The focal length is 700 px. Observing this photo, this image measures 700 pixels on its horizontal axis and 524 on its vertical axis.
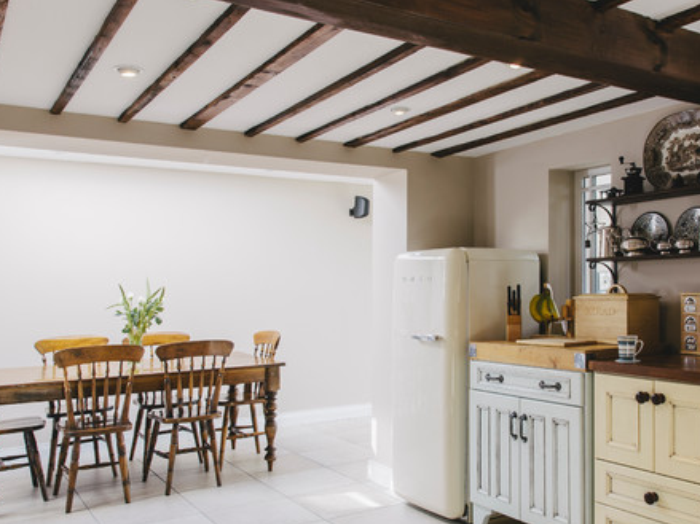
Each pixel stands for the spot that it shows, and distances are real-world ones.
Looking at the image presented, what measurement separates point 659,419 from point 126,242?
16.1ft

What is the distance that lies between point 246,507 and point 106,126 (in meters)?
2.46

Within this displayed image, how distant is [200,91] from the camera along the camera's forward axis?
3642mm

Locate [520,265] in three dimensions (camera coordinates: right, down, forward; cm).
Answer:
(105, 2, 426)

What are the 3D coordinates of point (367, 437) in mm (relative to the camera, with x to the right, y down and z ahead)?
(164, 1598, 6387)

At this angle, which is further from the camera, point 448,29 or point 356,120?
point 356,120

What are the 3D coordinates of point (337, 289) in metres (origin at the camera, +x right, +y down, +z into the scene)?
(-0.12, 0.28, 7.30)

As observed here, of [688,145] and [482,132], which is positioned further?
[482,132]

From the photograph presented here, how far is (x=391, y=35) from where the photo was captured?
2227mm

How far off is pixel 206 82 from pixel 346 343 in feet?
14.0

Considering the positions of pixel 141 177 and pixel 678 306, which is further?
pixel 141 177

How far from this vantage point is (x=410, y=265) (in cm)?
436

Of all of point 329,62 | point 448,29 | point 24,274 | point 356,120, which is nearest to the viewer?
point 448,29

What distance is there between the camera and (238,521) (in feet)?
13.7

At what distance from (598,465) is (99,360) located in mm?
3010

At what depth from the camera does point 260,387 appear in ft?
19.3

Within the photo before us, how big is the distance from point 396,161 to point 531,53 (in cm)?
262

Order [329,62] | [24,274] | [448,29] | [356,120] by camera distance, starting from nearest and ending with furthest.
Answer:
[448,29] < [329,62] < [356,120] < [24,274]

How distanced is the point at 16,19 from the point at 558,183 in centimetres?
313

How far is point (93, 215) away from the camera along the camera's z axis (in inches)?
248

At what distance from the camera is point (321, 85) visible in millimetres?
3489

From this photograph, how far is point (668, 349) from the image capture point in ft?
11.9

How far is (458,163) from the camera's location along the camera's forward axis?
16.9ft
